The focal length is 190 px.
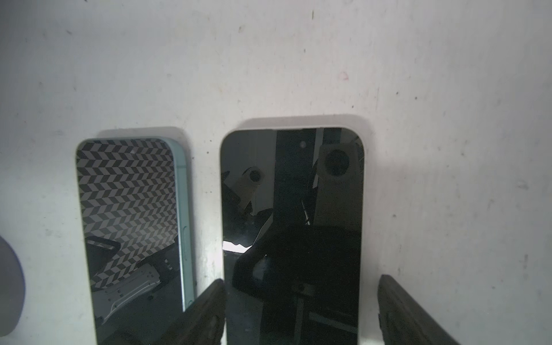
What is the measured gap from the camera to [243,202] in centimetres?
10.2

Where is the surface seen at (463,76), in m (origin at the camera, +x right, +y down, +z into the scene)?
(0.072, -0.044, 0.084)

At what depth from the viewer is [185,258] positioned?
105mm

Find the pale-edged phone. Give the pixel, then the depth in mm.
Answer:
[292,223], 98 mm

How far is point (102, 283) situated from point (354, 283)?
152 mm

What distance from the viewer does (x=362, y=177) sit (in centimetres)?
8.8

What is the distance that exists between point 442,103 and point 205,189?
0.12 metres

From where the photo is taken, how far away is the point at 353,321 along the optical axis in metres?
0.10

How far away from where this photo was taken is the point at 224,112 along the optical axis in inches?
4.12

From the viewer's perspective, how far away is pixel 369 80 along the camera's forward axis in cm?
9.0

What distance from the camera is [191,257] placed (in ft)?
0.35

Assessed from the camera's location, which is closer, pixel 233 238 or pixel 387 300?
pixel 387 300

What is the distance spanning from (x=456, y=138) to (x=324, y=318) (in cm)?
10.3

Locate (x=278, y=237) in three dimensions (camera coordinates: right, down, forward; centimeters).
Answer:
(-1.0, 2.7, 10.0)

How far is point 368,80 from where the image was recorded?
90mm

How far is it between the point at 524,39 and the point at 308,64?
8.9 centimetres
